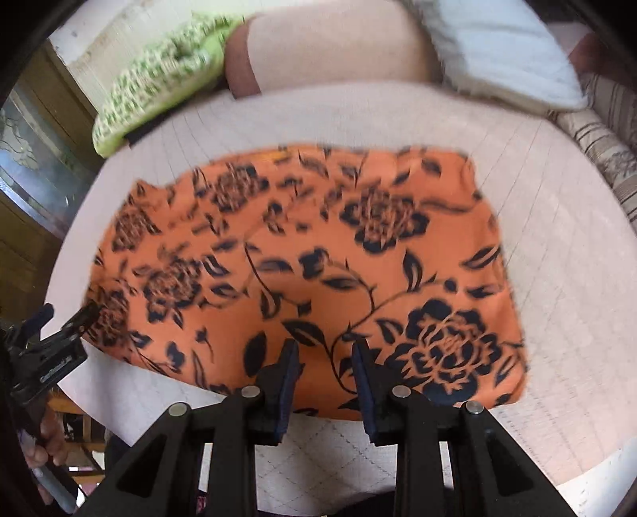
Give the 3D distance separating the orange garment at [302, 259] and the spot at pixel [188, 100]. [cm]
approximately 61.8 cm
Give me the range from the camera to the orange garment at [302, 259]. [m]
approximately 0.198 m
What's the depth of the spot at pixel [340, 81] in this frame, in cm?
approximately 37.4 cm
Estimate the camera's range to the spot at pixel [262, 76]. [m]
approximately 0.389 m
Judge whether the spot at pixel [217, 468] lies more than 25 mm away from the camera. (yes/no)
yes
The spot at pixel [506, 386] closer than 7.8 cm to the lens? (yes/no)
no
